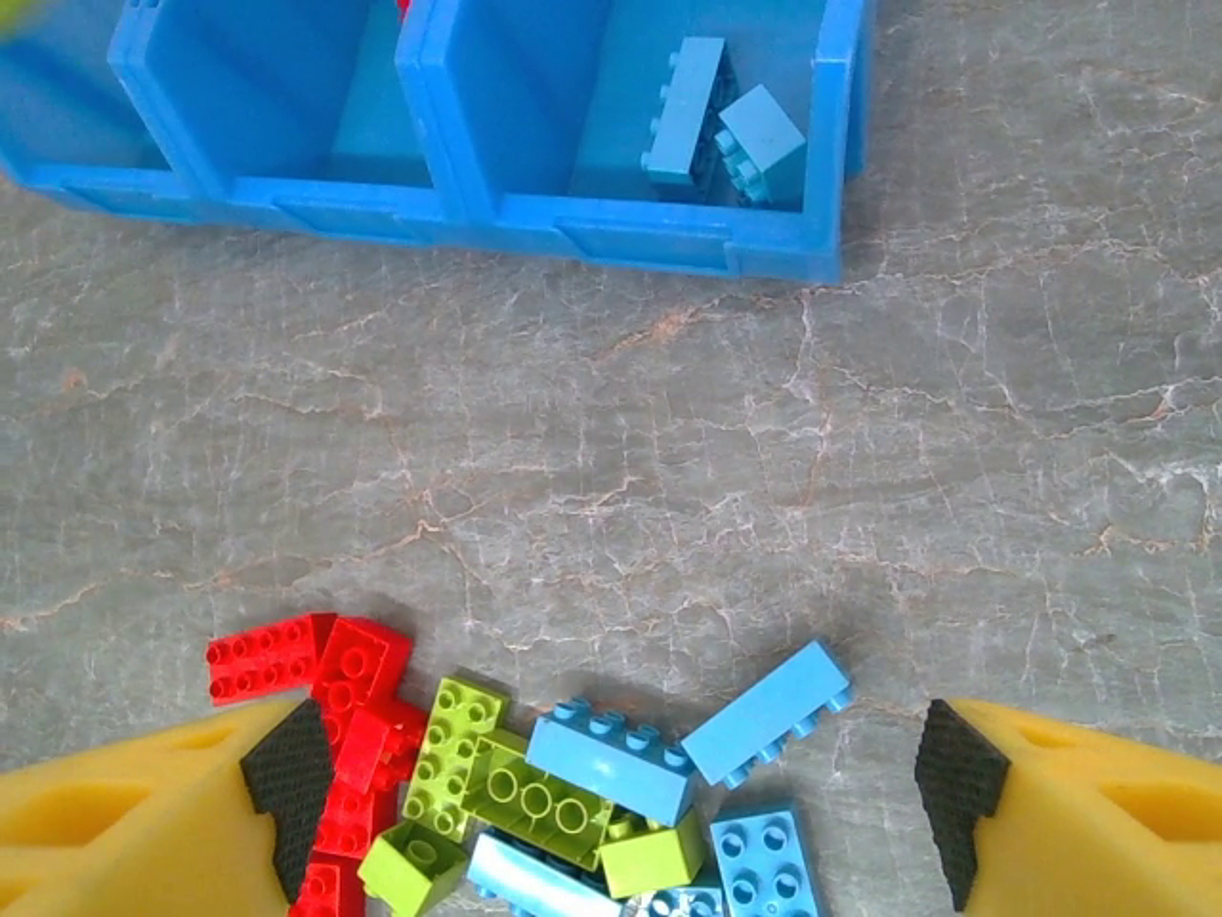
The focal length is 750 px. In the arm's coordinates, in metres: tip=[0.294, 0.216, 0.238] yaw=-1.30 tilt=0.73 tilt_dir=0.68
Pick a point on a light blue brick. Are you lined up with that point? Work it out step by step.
Light blue brick: pixel (757, 841)
Spot straight below the gripper: (797, 652)
Gap right in the picture ≈ -0.018 m
Gap up in the picture ≈ -0.070 m
Picture right, in the arm's axes = (cos(yaw), sin(yaw)) = (cos(-1.30), sin(-1.30)) = (0.267, -0.964)
Picture up, in the arm's axes = (-sin(yaw), cos(yaw)) = (0.964, 0.267)
Move = gap right × picture right + gap up × picture up = -0.018 × (0.267, -0.964) + (-0.070) × (0.964, 0.267) = (-0.072, -0.001) m
Goal = tip + move = (0.294, 0.216) + (-0.072, -0.001) = (0.222, 0.215) m
Distance to move = √((-0.072)² + (-0.001)²) = 0.072 m
Lined up (within 0.02 m)? 0.072 ≥ 0.02, so no
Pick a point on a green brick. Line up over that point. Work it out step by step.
Green brick: pixel (468, 711)
Spot straight below the gripper: (797, 652)
Gap right in the picture ≈ -0.143 m
Gap up in the picture ≈ -0.029 m
Picture right, in the arm's axes = (cos(yaw), sin(yaw)) = (cos(-1.30), sin(-1.30)) = (0.267, -0.964)
Picture up, in the arm's axes = (-sin(yaw), cos(yaw)) = (0.964, 0.267)
Move = gap right × picture right + gap up × picture up = -0.143 × (0.267, -0.964) + (-0.029) × (0.964, 0.267) = (-0.066, 0.130) m
Goal = tip + move = (0.294, 0.216) + (-0.066, 0.130) = (0.228, 0.346) m
Distance to move = √((-0.066)² + 0.130²) = 0.146 m
Lined up before the move (within 0.02 m)? 0.146 ≥ 0.02, so no
